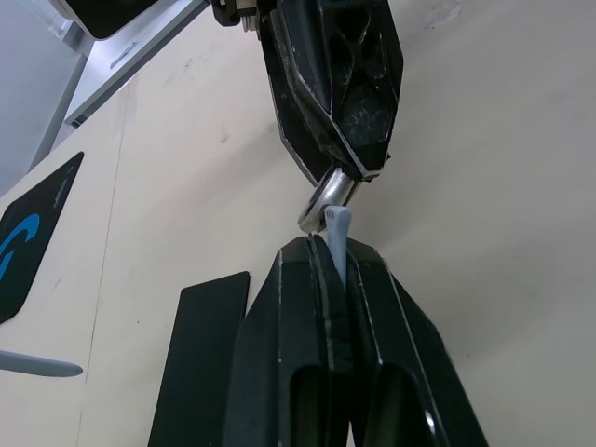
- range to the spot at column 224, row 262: 23.4 cm
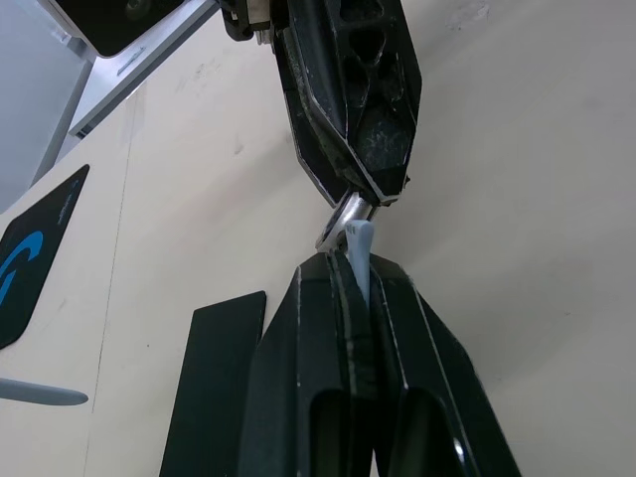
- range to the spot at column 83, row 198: 50.2 cm
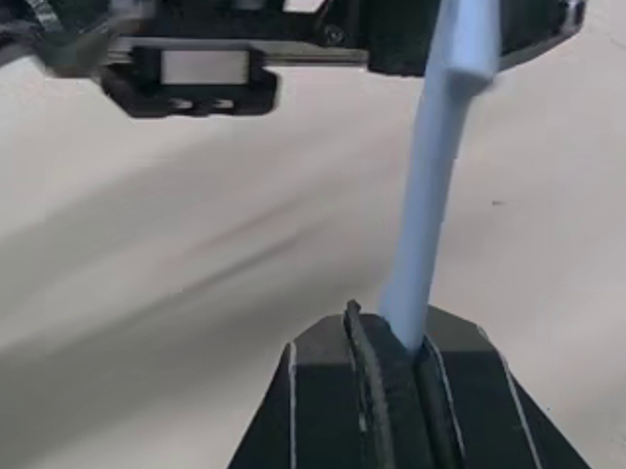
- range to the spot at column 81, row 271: 36.5 cm
